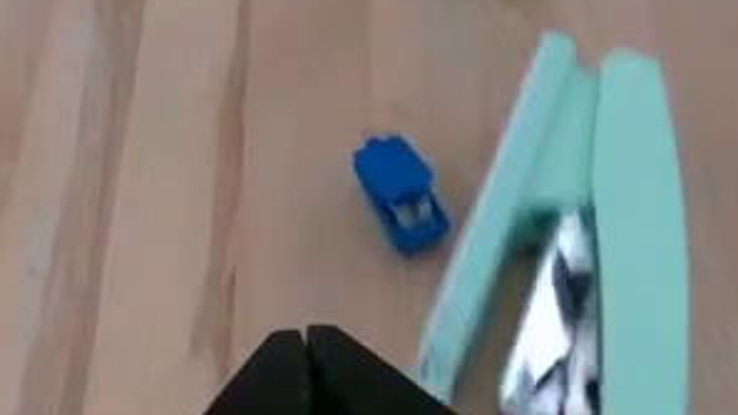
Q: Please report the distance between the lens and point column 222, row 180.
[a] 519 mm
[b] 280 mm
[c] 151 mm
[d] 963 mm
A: [b]
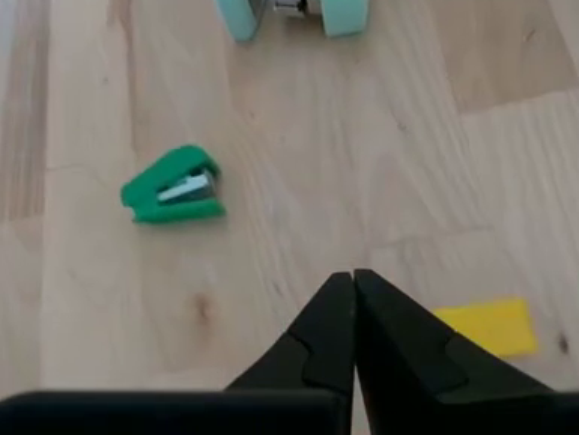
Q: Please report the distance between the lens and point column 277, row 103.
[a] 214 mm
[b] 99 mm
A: [a]
